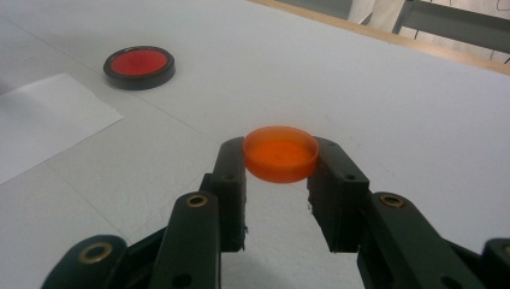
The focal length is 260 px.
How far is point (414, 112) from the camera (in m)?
0.251
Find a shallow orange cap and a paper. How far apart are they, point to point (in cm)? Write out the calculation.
Shallow orange cap: at (280, 147), depth ~ 8.6 cm
Paper: at (53, 113), depth ~ 22.2 cm
Offset across the image ~ 18.3 cm
Depth offset = 22.2 - 8.6 = 13.6 cm
Distance = sqrt(offset across the image**2 + depth offset**2) = sqrt(18.3**2 + 13.6**2) = 22.8 cm
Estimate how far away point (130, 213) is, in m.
0.162
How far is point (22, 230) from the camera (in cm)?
15.0
